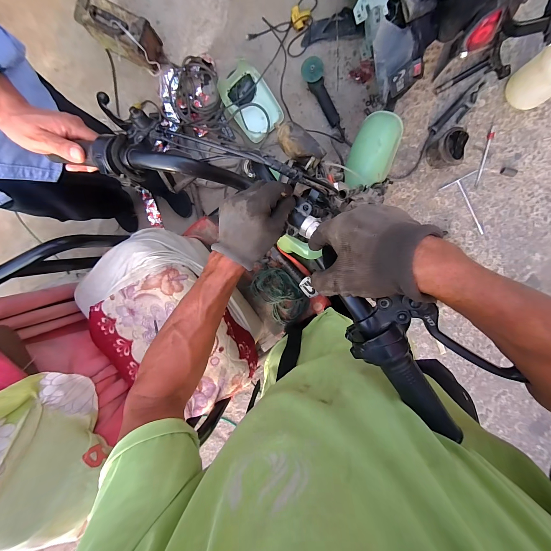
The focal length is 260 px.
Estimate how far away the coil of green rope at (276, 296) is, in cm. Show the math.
Endpoints: (259, 269), (301, 320)
Real size ~ 26.6 cm
Size in pixels = sqrt((301 - 259)**2 + (320 - 269)**2) = 66 px
Depth = focal length * real size / size in pixels = 260 * 26.6 / 66 = 104.8 cm
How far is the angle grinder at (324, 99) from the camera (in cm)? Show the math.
Endpoints: (316, 56), (343, 140)
Real size ~ 42.2 cm
Size in pixels = sqrt((343 - 316)**2 + (140 - 56)**2) = 88 px
Depth = focal length * real size / size in pixels = 260 * 42.2 / 88 = 124.7 cm
